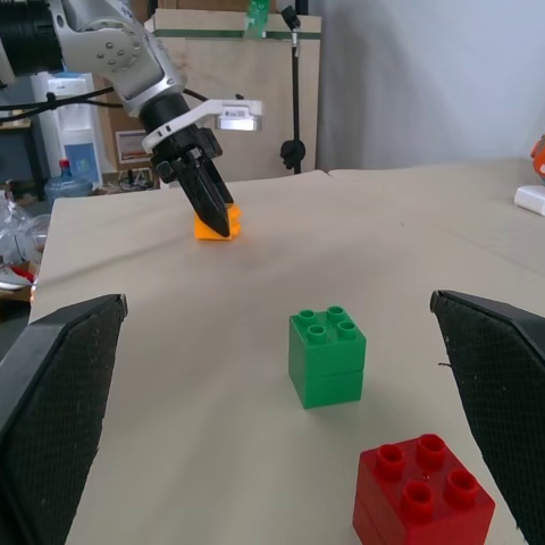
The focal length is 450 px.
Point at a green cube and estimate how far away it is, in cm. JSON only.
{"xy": [328, 343], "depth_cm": 22.0}
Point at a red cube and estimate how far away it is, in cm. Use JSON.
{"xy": [417, 496], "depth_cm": 14.0}
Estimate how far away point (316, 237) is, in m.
0.452
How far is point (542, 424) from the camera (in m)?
0.067
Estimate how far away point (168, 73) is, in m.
0.412
